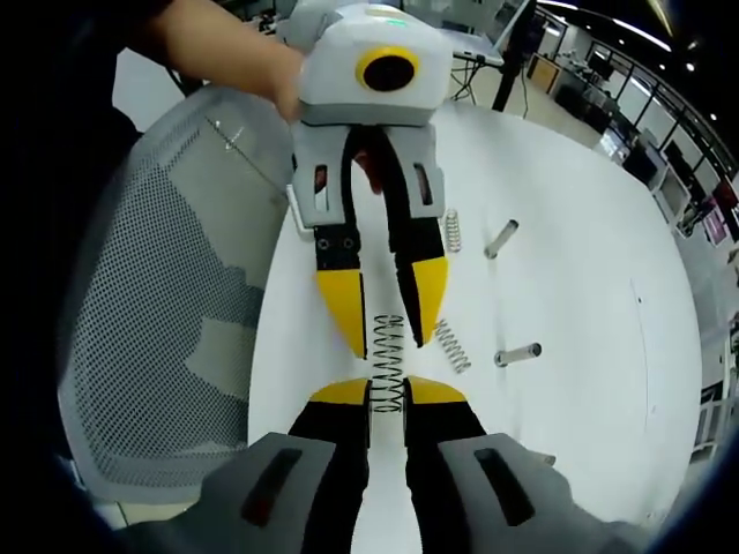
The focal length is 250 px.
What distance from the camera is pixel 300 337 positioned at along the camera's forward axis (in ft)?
0.675

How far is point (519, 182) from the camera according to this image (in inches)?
12.86

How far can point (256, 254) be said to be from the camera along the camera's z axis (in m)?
0.247

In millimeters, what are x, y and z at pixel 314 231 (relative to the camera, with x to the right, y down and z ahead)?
(-33, -20, 119)

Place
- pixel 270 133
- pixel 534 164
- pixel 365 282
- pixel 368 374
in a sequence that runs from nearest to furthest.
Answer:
1. pixel 368 374
2. pixel 365 282
3. pixel 270 133
4. pixel 534 164

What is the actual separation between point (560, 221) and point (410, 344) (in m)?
0.306

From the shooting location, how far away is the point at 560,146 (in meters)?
0.428

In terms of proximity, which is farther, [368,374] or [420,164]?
[368,374]

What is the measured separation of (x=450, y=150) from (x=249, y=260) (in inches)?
12.98

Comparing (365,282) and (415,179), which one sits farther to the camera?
(365,282)

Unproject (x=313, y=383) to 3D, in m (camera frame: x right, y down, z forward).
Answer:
(-0.056, 0.096, 0.188)

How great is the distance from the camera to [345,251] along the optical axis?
0.387 ft

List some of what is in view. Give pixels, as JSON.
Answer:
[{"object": "mesh chair", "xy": [162, 312]}]

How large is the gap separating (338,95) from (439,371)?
21.4 centimetres

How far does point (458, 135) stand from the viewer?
1.221 feet

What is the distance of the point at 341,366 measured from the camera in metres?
0.197

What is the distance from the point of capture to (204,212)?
0.613ft
